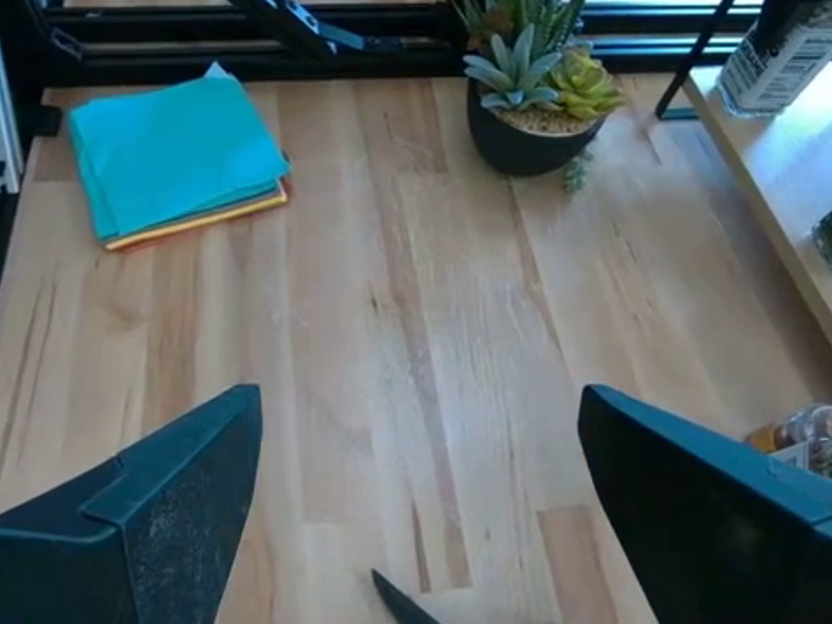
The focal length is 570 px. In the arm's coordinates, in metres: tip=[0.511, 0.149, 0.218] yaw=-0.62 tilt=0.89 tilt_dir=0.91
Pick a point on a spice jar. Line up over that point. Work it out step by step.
Spice jar: pixel (824, 421)
Where the gripper would land: (367, 554)
Gap right in the picture ≈ 0.239 m
Gap up in the picture ≈ 0.060 m
Picture right, in the arm's axes = (cos(yaw), sin(yaw)) = (cos(-0.62), sin(-0.62)) = (0.814, -0.581)
Picture up, in the arm's axes = (-sin(yaw), cos(yaw)) = (0.581, 0.814)
Move = gap right · picture right + gap up · picture up = 0.239 · (0.814, -0.581) + 0.060 · (0.581, 0.814) = (0.229, -0.090) m
New position = tip + move = (0.511, 0.149) + (0.229, -0.090) = (0.740, 0.059) m
Distance to move = √(0.229² + (-0.090)²) = 0.246 m
Lined up to begin with (within 0.02 m)? 0.246 ≥ 0.02, so no
